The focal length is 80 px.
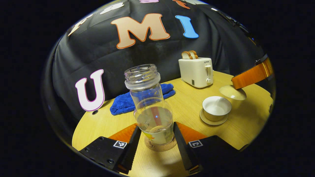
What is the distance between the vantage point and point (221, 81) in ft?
1.156

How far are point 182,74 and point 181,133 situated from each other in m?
0.415

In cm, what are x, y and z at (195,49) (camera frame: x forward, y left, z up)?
(45.9, -28.1, 33.6)

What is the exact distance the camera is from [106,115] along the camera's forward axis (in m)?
0.300

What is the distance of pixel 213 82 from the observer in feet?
1.237

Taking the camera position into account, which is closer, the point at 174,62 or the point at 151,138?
the point at 151,138

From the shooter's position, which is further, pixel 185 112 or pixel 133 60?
pixel 133 60

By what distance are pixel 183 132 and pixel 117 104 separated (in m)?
0.316

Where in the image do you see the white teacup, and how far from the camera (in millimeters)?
(216, 109), 156 millimeters

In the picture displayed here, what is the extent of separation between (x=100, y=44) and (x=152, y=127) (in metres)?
0.560

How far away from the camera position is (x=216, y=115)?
0.127m

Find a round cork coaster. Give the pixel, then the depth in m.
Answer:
[159,147], 0.132 m

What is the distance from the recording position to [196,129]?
158mm

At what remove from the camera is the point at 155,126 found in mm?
96

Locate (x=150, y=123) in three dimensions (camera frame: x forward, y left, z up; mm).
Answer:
(96, 9, -52)

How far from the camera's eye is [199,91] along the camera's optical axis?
328mm

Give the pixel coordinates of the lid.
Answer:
[232, 92]

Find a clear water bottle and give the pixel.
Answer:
[152, 115]

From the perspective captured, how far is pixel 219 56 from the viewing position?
48.1 centimetres

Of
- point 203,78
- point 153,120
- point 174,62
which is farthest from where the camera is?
point 174,62

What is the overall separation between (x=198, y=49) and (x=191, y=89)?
38.2 centimetres
